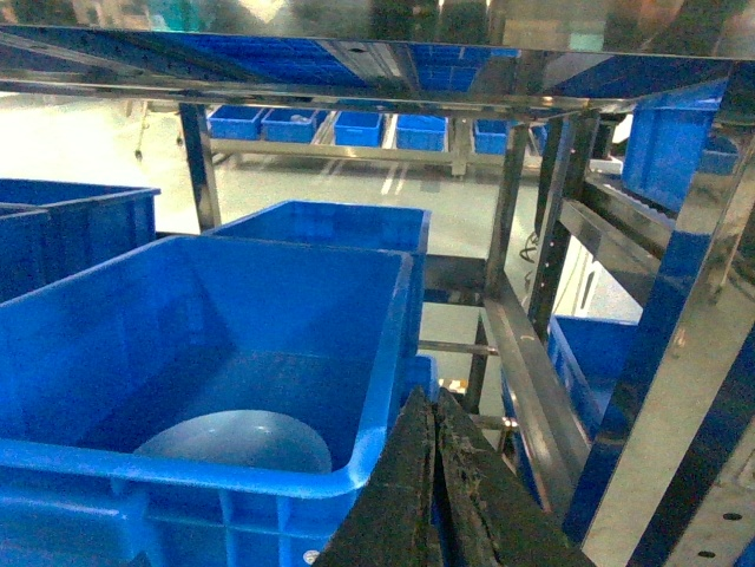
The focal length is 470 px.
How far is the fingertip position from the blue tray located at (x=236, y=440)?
17.1 in
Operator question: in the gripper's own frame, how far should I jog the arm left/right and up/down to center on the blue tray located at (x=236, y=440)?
left by 6.6 in, then down by 11.9 in
